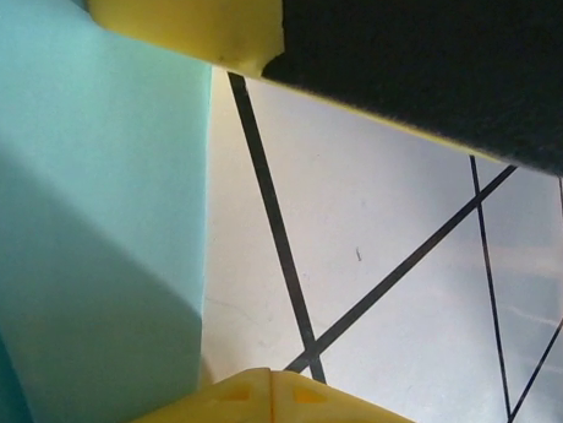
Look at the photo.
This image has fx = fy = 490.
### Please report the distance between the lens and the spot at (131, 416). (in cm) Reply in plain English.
Looks like 7.8 centimeters.

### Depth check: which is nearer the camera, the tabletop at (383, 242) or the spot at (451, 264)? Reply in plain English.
The tabletop at (383, 242), it seems.

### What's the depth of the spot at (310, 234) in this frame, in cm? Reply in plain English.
The depth is 11.1 centimeters.

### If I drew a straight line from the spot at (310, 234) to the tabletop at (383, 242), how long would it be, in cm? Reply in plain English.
roughly 3.1 centimeters

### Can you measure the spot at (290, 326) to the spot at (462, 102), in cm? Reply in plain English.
Close to 7.0 centimeters.

